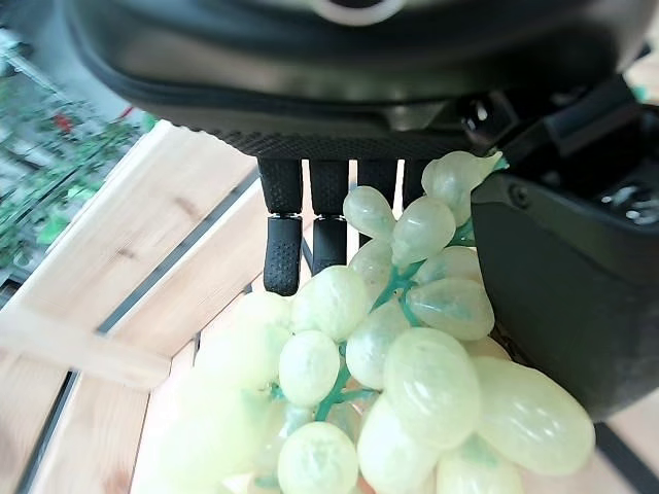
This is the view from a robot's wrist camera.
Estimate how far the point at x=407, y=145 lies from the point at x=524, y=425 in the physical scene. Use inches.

The distance is about 2.8 inches.

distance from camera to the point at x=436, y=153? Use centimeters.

Looks like 7.8 centimeters.

